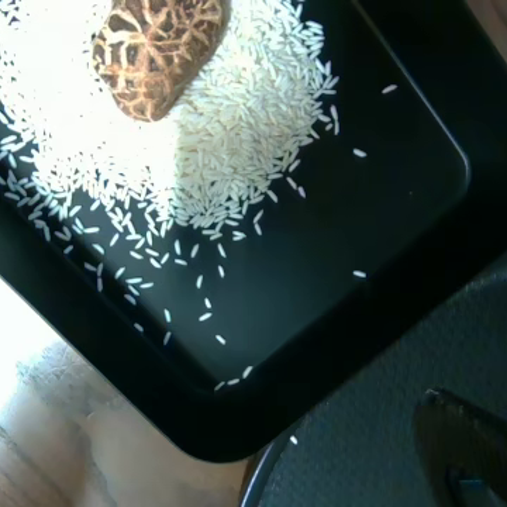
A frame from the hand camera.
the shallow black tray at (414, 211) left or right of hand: right
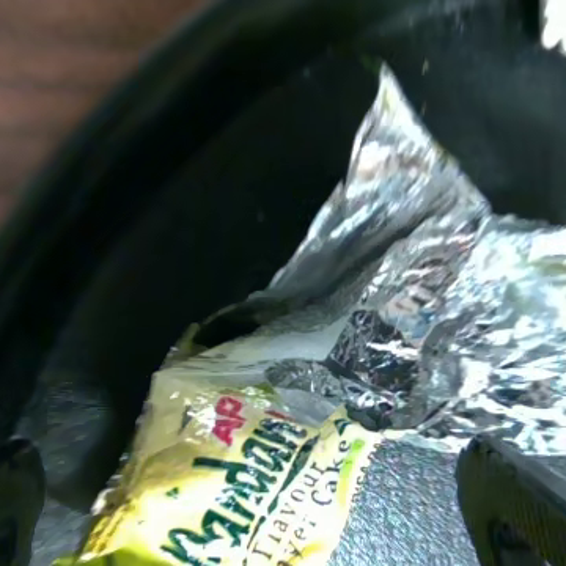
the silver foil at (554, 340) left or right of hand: right
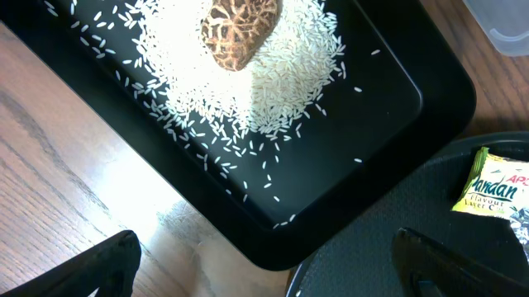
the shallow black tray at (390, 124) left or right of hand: right
